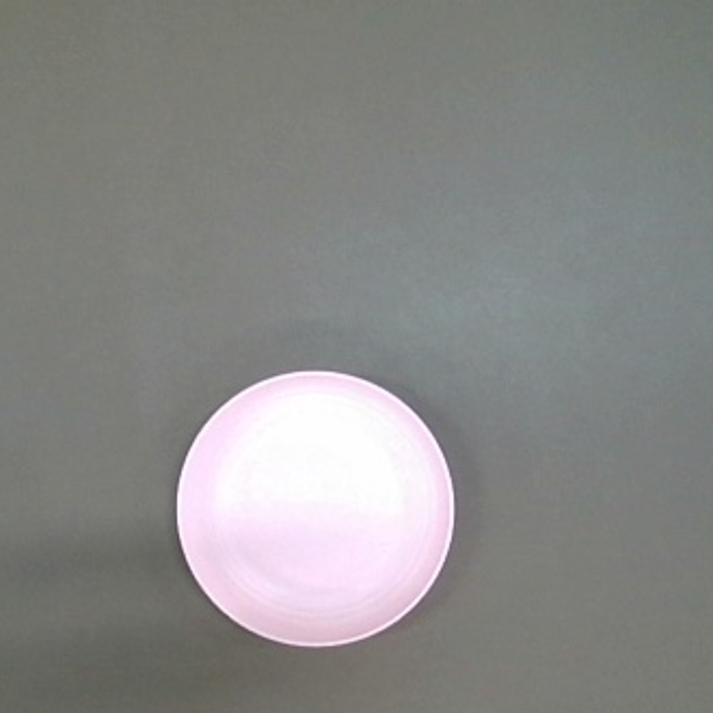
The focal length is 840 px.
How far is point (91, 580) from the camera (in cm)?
62.6
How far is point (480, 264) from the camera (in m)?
0.605
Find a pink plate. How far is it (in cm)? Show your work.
Position in the image: (316, 491)
Edge pixels: (178, 508), (452, 508)
Size in pixels = 452 - 178 = 274 px
Real size ~ 19.6 cm
Distance = focal length * real size / size in pixels = 840 * 19.6 / 274 = 60.1 cm
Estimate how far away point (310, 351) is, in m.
0.612
